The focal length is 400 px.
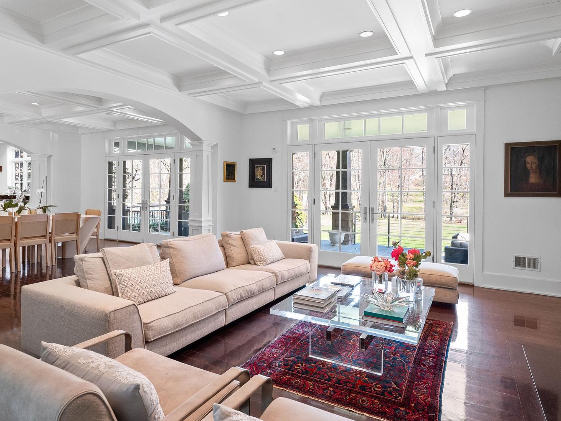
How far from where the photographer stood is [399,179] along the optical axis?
5964 millimetres

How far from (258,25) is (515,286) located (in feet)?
14.5

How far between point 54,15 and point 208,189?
349cm

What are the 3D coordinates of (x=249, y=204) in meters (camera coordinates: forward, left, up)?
(7.15, 0.57, 0.12)

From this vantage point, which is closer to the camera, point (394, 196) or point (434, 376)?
point (434, 376)

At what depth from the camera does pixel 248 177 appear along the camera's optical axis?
7125 millimetres

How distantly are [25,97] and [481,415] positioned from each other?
23.3 ft

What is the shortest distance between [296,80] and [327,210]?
2.33 metres

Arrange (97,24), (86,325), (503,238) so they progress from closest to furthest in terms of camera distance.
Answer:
(86,325) < (97,24) < (503,238)

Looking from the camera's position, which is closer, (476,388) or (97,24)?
(476,388)

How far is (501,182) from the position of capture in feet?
17.5

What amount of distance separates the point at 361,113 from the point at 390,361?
3.97 metres

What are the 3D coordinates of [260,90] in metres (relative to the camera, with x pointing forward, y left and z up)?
(5.73, 0.29, 1.72)

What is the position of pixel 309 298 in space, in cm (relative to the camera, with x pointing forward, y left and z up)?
(320, -22, -68)

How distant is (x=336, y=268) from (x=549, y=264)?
2718 millimetres

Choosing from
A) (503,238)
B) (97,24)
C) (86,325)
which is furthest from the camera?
(503,238)

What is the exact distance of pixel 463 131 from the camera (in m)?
5.53

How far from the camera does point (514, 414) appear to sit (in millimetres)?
2452

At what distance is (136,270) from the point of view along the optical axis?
3068mm

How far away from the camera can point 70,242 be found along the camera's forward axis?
22.0ft

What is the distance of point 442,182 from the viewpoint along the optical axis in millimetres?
5682

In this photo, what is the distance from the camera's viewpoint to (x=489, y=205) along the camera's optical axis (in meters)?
5.40

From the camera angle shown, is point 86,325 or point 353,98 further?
point 353,98
